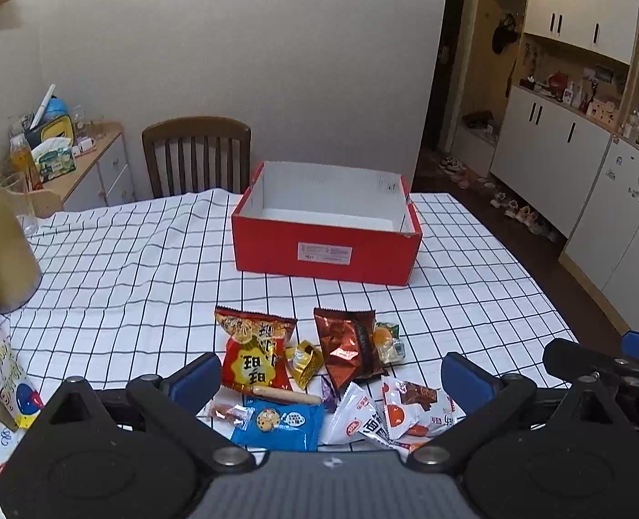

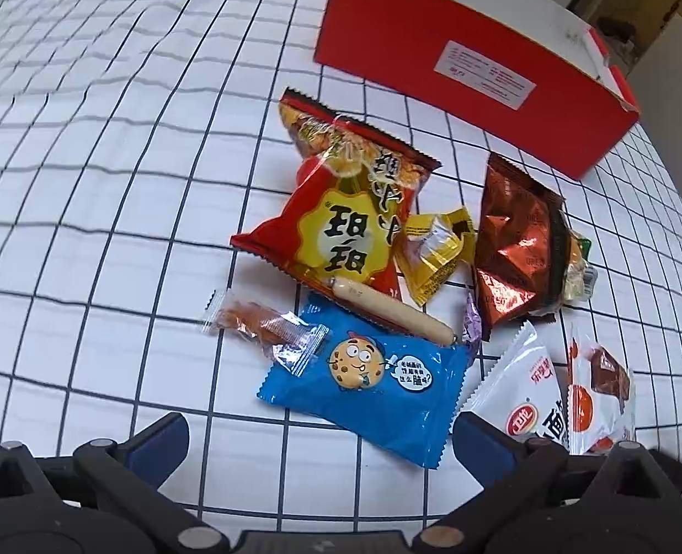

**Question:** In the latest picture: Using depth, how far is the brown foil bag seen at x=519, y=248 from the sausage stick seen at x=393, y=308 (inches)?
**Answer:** Going straight from the brown foil bag seen at x=519, y=248 to the sausage stick seen at x=393, y=308 covers 3.4 inches.

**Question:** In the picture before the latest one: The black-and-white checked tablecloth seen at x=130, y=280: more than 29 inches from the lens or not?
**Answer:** No.

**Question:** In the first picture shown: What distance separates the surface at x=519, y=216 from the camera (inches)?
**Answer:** The range from the camera to the surface at x=519, y=216 is 89.6 inches.

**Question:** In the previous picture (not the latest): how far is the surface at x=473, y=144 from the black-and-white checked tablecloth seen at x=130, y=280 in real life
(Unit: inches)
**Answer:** From the black-and-white checked tablecloth seen at x=130, y=280 to the surface at x=473, y=144 it is 117.7 inches.

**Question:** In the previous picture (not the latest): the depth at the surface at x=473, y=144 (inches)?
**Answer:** The surface at x=473, y=144 lies at roughly 107.4 inches from the camera.

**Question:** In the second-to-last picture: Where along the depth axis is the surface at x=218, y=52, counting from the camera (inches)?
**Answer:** The surface at x=218, y=52 appears at a camera distance of 41.4 inches.

